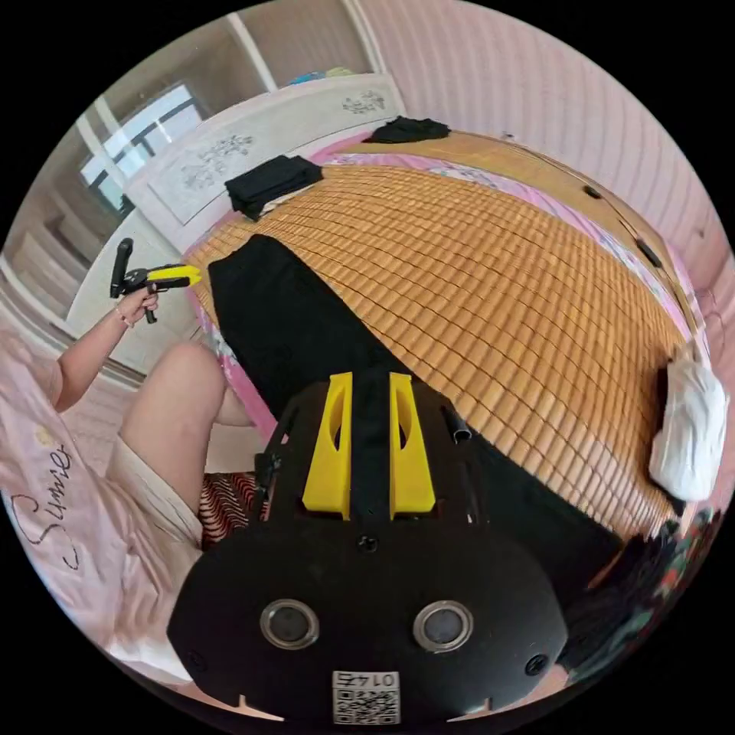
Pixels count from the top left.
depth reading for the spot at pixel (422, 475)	2.6in.
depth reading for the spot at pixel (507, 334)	11.6in.
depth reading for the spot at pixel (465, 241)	15.3in.
